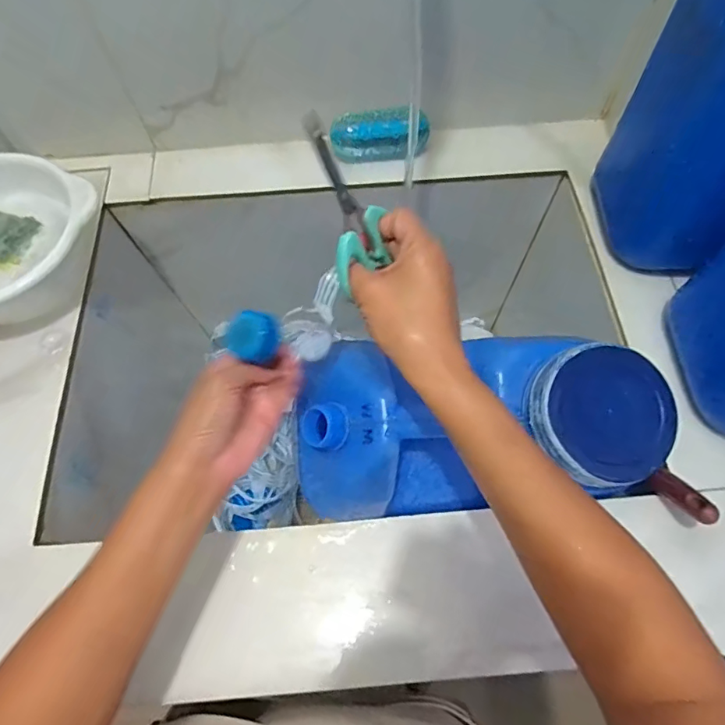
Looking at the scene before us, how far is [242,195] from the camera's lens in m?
0.643

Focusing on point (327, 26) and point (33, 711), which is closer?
point (33, 711)

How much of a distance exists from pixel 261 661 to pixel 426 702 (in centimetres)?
18.1

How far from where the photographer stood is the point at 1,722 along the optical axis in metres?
0.278

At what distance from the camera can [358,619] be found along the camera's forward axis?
1.399 feet

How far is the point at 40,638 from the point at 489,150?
2.176 feet

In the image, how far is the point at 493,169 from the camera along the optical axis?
645 millimetres

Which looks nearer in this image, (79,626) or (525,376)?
(79,626)

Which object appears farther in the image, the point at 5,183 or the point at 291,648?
the point at 5,183

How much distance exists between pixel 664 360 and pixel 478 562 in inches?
11.36

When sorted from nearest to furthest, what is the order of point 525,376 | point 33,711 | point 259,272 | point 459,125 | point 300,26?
point 33,711, point 525,376, point 300,26, point 459,125, point 259,272

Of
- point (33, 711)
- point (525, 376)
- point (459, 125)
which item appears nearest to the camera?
point (33, 711)

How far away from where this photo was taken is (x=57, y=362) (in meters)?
0.538

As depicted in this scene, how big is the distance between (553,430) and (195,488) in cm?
28.3

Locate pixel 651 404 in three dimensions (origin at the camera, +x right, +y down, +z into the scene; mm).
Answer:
(243, 35, 424)

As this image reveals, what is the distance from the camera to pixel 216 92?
0.604 meters

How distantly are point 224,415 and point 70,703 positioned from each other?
7.42 inches

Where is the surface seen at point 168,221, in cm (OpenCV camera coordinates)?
(-26.8, -19.6, 69.6)

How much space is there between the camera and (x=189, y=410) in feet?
1.190

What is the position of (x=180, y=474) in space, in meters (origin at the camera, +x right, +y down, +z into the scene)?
(-0.127, 0.078, 0.351)

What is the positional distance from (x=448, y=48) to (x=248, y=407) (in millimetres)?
472

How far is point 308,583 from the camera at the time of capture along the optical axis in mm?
437

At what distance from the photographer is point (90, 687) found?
0.980 feet
